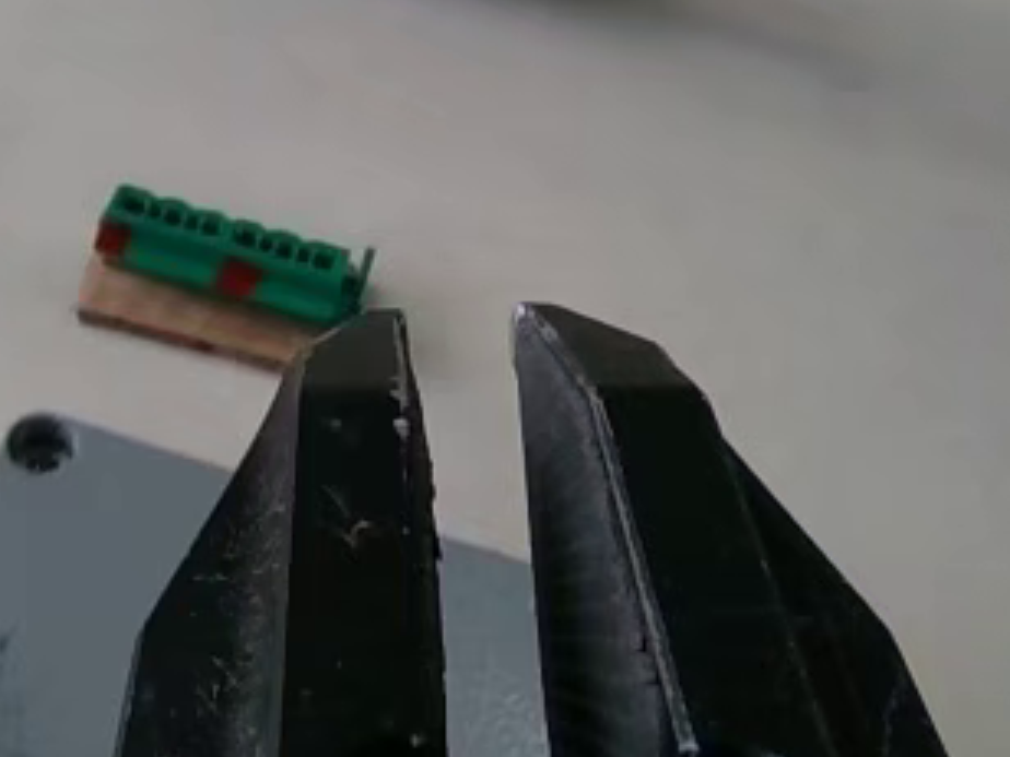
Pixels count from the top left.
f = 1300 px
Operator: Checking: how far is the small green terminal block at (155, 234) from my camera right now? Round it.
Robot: 9in.
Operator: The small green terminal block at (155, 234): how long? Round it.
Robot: 2in.
